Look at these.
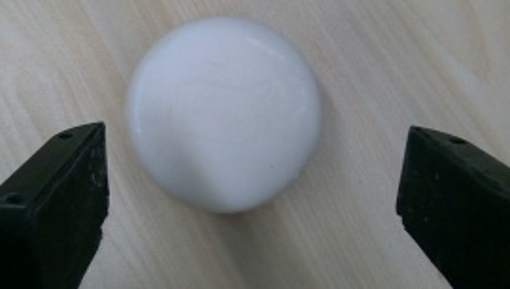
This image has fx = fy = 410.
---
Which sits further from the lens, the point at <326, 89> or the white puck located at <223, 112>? The point at <326, 89>
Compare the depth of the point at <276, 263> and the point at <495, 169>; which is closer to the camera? The point at <495, 169>
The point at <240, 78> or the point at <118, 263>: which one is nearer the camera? The point at <240, 78>
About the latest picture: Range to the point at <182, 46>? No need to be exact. 0.13 m
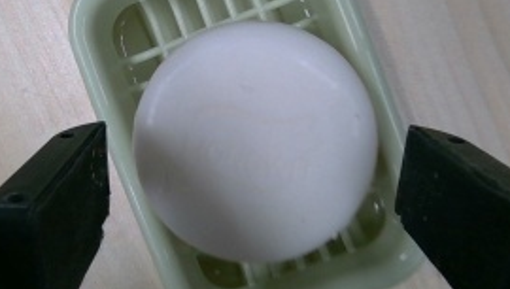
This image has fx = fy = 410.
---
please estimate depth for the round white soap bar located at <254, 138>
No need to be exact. 0.10 m
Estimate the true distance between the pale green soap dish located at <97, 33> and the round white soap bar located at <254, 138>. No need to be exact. 0.06 m
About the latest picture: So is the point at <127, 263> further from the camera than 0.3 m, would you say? No
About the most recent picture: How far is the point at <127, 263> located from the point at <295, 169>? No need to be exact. 0.09 m
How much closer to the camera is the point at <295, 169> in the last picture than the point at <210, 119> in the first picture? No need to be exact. 0.03 m
